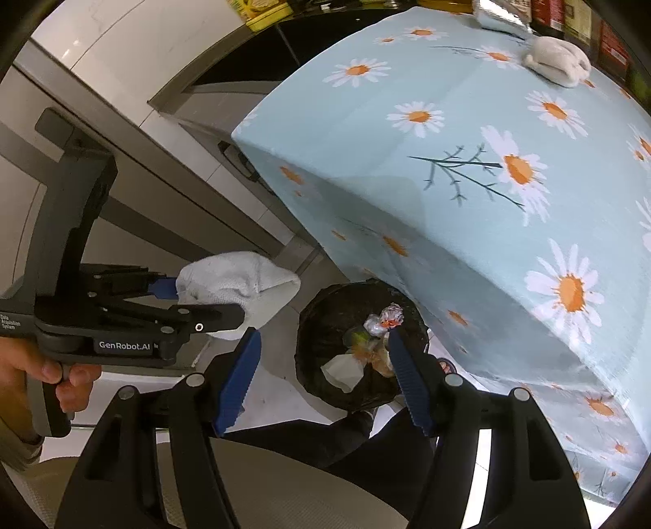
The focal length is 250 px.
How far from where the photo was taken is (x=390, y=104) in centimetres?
15.1

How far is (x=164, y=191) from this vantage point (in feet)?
2.049

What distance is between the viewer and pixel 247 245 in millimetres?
1027

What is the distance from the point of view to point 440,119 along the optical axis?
0.132 meters

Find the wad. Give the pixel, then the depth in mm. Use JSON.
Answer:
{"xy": [236, 285], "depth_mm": 172}

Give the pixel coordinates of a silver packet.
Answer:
(500, 12)

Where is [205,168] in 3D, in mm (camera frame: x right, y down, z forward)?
(-365, -316, 673)

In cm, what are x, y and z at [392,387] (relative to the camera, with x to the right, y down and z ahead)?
(12.8, 21.7, 41.3)

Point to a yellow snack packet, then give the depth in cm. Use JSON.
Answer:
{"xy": [366, 349], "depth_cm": 50.2}

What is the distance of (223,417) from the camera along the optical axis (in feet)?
0.217

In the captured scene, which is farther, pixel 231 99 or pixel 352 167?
pixel 231 99

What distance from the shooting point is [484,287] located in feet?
0.357

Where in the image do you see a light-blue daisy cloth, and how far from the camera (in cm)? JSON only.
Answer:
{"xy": [467, 171], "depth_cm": 11.5}

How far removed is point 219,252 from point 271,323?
395 millimetres

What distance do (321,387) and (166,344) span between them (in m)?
0.412

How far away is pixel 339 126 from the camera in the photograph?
16.0 cm

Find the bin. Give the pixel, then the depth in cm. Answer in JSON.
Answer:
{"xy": [325, 309], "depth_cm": 49.2}

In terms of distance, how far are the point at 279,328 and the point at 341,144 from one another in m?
1.011

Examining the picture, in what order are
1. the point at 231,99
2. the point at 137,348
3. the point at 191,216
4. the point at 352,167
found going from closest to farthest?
the point at 137,348, the point at 352,167, the point at 231,99, the point at 191,216

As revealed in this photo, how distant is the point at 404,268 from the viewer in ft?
0.695

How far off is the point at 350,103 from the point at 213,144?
0.603m

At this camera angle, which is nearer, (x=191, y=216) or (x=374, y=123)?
(x=374, y=123)
